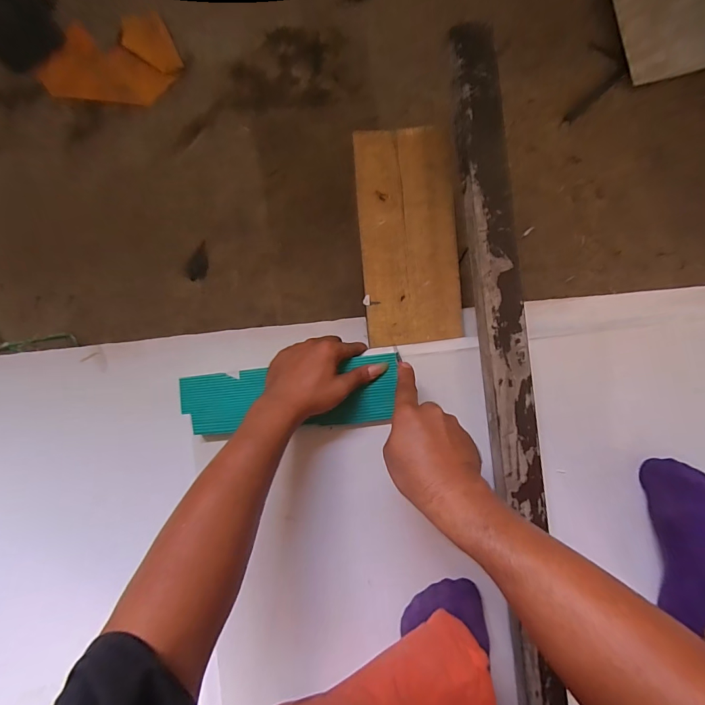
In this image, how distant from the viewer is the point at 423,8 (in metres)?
0.581

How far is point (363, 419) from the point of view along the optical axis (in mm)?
502

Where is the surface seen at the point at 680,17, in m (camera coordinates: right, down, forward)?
(0.474, -0.483, 0.556)

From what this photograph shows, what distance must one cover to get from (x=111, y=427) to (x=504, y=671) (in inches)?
26.78

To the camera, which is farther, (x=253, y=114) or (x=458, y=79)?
(x=253, y=114)

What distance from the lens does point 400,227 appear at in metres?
0.510

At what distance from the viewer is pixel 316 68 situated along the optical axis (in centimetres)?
59.7

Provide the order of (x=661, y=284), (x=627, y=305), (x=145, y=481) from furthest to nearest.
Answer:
1. (x=145, y=481)
2. (x=661, y=284)
3. (x=627, y=305)

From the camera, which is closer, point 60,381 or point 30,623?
point 60,381

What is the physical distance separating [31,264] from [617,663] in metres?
0.827

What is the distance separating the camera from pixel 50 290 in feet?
1.989

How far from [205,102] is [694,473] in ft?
2.866

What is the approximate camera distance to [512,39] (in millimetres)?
566

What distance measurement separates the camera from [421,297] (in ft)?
1.673

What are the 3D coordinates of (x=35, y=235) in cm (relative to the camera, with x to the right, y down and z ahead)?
(-49.1, -18.1, 59.1)

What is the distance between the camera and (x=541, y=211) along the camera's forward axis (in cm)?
58.5

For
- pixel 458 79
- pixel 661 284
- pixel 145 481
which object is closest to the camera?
pixel 458 79

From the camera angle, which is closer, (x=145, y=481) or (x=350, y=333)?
(x=350, y=333)

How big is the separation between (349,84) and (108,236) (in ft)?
1.459

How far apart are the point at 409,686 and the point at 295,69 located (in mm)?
776

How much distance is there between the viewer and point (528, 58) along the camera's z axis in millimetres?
570

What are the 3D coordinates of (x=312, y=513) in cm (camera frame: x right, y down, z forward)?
(-5.3, 21.3, 50.5)

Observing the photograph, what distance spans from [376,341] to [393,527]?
24.7cm
